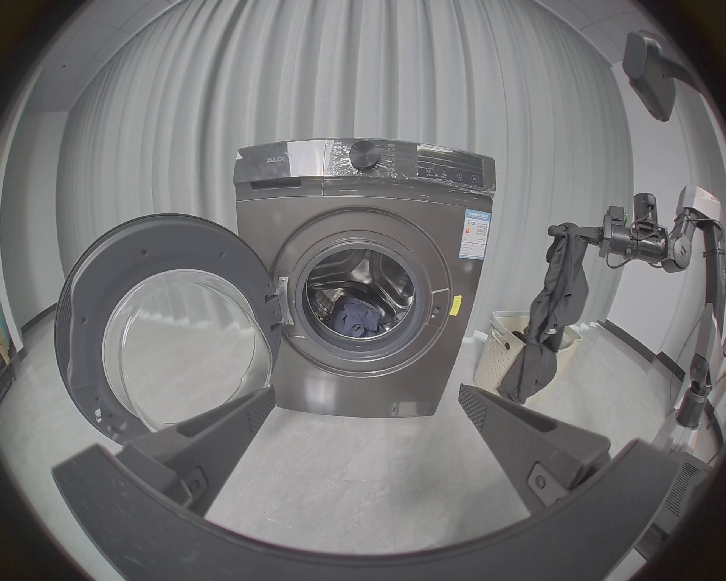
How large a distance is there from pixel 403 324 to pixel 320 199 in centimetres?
38.6

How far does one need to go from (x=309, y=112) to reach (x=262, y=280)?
2.897ft

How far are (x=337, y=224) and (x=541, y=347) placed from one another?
70.7cm

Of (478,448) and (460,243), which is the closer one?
(460,243)

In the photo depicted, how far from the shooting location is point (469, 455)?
0.49 m

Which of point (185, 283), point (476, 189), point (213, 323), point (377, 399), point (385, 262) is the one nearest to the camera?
point (185, 283)

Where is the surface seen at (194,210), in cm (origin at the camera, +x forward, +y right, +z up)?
(82.5, -92.1, 43.2)

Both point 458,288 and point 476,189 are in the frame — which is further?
point 458,288

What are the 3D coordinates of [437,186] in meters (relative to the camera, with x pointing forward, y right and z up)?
(0.363, 0.153, 0.213)

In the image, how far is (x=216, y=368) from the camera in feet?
2.60

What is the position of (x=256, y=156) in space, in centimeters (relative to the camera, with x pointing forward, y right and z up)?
(34.7, -23.2, 29.2)

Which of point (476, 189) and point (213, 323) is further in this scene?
point (213, 323)

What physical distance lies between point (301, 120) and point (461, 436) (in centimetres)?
148.1

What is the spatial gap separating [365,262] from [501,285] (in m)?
0.88

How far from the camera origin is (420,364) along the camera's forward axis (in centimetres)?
53.9

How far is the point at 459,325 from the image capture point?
49.1 cm

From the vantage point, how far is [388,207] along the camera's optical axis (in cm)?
38.9

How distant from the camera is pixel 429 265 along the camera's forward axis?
0.44 meters

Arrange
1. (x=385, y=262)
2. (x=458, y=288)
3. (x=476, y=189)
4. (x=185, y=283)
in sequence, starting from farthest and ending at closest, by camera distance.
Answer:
(x=385, y=262) > (x=458, y=288) > (x=476, y=189) > (x=185, y=283)

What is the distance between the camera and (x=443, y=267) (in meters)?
0.44

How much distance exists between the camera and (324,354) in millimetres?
539

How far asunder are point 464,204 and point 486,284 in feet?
2.62

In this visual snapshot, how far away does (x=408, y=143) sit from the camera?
1.122 feet
